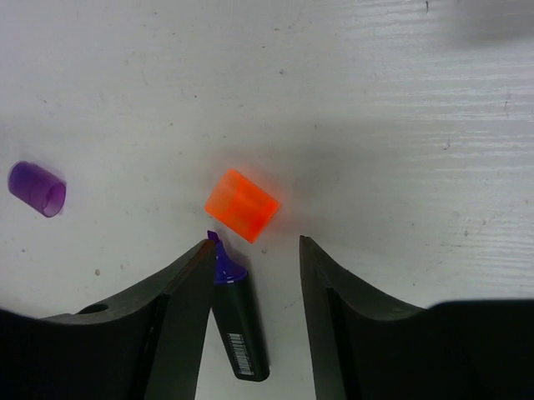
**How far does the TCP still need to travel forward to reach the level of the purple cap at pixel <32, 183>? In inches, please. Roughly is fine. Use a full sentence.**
The axial distance from the jaws to the purple cap at pixel <32, 183> is 2 inches.

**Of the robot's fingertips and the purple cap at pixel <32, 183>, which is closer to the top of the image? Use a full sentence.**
The purple cap at pixel <32, 183> is nearer the top of the image than the robot's fingertips.

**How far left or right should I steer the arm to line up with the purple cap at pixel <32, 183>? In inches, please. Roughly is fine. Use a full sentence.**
Lining my fingers up with the purple cap at pixel <32, 183> takes a sideways move of 6 inches left.

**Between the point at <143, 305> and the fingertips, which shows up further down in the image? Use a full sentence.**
In the image, the point at <143, 305> appears further down.

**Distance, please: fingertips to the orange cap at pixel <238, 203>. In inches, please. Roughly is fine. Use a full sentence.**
The gap between the jaw tips and the orange cap at pixel <238, 203> is about 1 inch.

